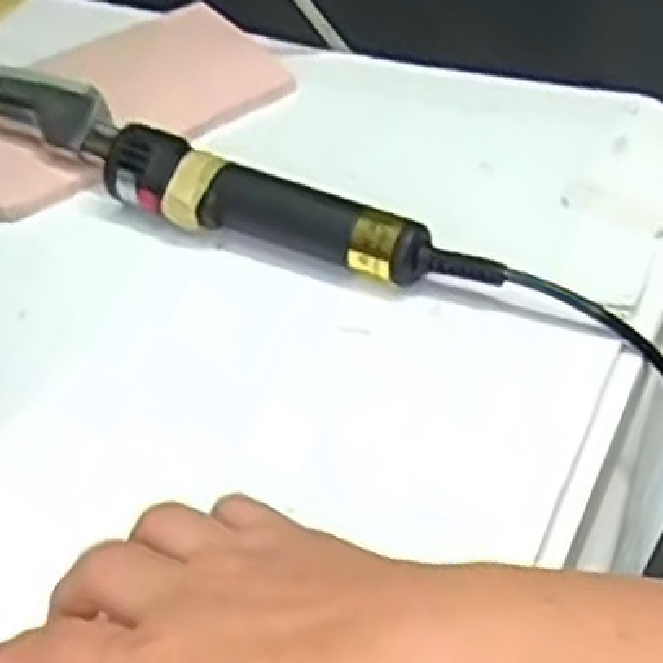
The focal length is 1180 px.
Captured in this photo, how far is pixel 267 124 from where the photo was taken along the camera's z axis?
633 mm

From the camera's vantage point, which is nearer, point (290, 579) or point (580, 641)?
point (580, 641)

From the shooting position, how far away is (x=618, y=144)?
587 millimetres

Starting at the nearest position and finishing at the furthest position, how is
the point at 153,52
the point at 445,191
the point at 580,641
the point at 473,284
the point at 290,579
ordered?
the point at 580,641 < the point at 290,579 < the point at 473,284 < the point at 445,191 < the point at 153,52

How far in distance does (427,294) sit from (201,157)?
0.421 feet

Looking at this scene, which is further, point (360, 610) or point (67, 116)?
point (67, 116)

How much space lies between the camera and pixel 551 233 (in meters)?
0.566

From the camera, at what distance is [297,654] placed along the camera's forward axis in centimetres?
31.4

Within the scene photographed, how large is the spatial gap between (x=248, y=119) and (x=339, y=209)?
13.3 cm

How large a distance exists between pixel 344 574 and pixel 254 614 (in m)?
0.028

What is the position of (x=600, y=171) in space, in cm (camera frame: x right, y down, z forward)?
(13.1, -7.8, 57.0)

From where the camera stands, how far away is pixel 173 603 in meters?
0.347

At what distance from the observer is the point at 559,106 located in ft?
2.012

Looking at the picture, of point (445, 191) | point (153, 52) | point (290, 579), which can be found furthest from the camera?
point (153, 52)

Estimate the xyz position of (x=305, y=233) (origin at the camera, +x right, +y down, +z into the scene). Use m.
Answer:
(-0.012, -0.044, 0.533)

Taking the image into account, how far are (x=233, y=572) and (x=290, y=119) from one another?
1.103 ft

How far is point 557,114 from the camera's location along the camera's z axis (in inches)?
23.88

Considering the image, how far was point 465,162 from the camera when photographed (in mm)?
593

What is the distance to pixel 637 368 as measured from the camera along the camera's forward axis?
0.503 meters

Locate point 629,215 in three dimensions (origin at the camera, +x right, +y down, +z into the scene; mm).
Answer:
(142, -55, 555)

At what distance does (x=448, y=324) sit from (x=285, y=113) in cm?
17.8

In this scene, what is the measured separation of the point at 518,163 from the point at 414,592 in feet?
1.014

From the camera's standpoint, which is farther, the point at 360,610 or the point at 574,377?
the point at 574,377
